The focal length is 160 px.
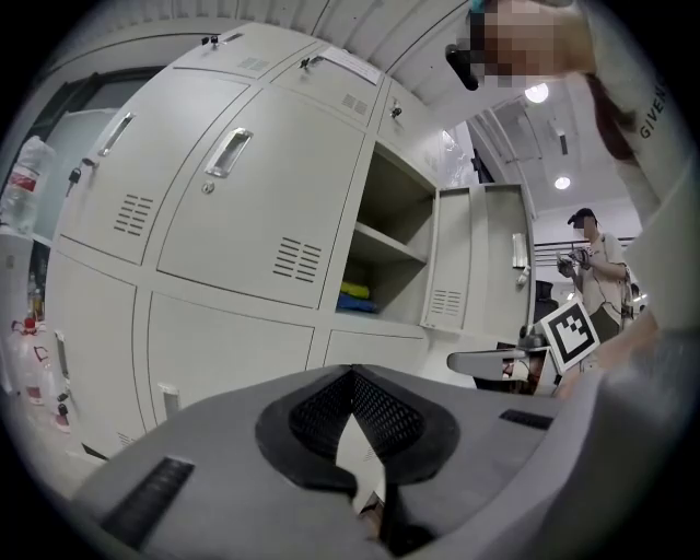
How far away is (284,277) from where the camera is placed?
0.248 m

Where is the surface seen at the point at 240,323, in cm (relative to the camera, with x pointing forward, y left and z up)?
(21.4, 16.1, -6.4)

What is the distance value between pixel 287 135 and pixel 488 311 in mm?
560

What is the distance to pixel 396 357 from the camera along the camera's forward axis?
354 millimetres

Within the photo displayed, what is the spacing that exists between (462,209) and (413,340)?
0.386m

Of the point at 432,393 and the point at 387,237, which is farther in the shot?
the point at 387,237

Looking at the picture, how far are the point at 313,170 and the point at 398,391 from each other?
1.101 feet

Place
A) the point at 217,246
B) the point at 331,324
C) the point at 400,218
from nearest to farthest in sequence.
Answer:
1. the point at 217,246
2. the point at 331,324
3. the point at 400,218

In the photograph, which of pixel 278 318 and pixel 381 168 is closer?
pixel 278 318

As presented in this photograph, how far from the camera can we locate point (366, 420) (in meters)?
0.082

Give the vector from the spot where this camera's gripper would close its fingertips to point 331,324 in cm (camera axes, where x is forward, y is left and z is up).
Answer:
(17.3, 3.8, -2.4)

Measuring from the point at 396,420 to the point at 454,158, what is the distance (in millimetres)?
2252

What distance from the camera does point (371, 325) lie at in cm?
32.1

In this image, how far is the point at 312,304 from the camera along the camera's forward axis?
10.52 inches

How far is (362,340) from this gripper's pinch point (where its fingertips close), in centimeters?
21.3

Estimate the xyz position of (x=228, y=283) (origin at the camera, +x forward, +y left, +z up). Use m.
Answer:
(0.208, 0.175, -0.005)

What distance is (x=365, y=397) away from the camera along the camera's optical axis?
0.286 feet

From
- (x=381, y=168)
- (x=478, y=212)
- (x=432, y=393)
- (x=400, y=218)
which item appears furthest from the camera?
(x=400, y=218)

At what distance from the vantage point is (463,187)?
1.277 ft

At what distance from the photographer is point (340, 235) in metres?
0.292

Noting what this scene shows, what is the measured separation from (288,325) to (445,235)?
0.452m

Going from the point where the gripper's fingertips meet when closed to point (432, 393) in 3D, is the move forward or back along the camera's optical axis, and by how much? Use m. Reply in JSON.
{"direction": "back", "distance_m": 0.047}

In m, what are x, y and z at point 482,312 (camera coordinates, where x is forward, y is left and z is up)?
(0.309, -0.302, -0.073)

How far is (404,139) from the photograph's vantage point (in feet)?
1.265

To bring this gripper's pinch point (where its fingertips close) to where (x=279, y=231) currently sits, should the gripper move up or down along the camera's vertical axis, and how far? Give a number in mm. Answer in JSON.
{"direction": "up", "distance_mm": 130}

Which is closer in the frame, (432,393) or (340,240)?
(432,393)

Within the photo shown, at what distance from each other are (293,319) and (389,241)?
1.002ft
